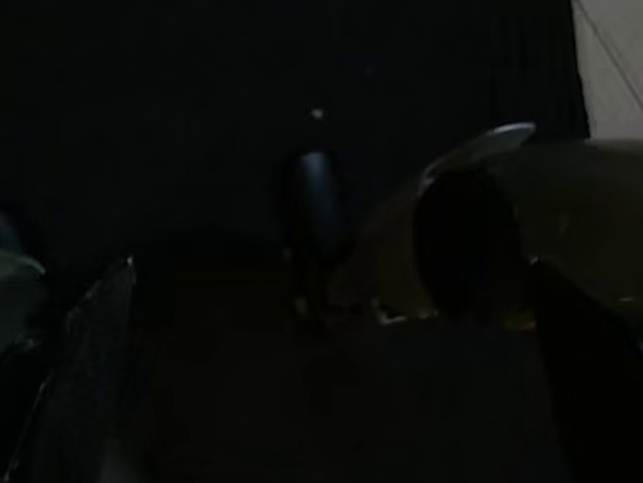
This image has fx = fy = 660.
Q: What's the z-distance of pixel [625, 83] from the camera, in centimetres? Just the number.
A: 84.9
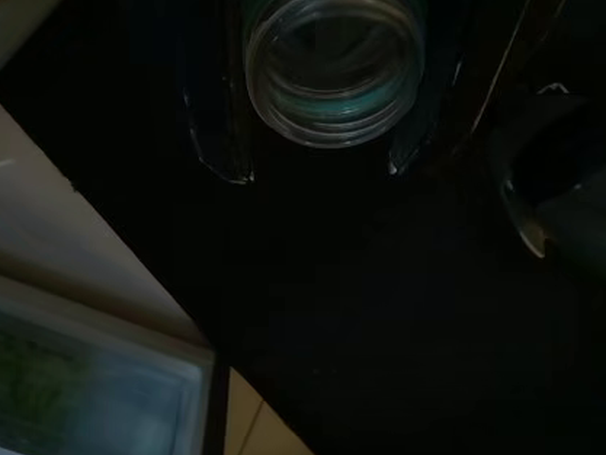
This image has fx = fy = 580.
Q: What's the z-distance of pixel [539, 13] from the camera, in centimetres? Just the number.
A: 6.8
